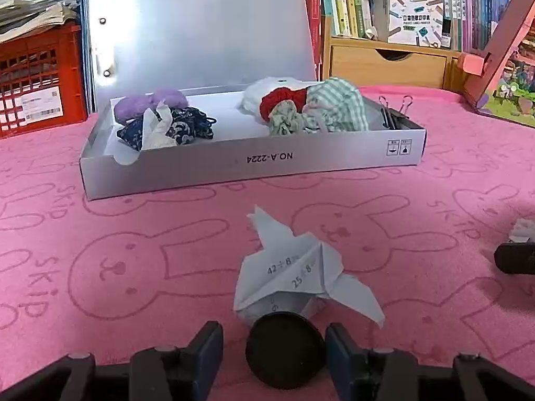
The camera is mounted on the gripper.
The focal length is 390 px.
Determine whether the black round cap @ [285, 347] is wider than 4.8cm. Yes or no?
no
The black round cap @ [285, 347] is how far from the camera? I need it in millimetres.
I'd estimate 144mm.
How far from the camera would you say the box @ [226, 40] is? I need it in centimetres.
Roughly 49.1cm.
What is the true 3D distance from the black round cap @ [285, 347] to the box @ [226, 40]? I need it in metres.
About 0.476m, straight-line.
